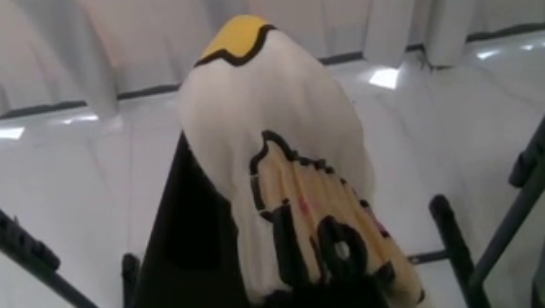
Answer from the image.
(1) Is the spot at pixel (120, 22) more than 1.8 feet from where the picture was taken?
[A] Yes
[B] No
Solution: [A] Yes
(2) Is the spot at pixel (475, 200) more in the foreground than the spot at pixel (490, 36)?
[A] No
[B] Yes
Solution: [B] Yes
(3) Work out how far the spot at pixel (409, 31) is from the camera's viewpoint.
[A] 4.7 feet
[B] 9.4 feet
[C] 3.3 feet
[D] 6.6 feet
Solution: [A] 4.7 feet
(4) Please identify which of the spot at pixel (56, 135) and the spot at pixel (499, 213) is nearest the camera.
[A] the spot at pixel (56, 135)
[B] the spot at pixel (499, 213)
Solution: [B] the spot at pixel (499, 213)
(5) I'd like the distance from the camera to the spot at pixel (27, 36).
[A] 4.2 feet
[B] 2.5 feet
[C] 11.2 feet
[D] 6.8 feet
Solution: [A] 4.2 feet
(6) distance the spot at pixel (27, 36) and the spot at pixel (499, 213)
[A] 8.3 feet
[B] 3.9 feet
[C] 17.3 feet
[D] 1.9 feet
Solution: [B] 3.9 feet
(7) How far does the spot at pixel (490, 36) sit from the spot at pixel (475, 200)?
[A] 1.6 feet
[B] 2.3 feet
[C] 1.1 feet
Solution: [A] 1.6 feet
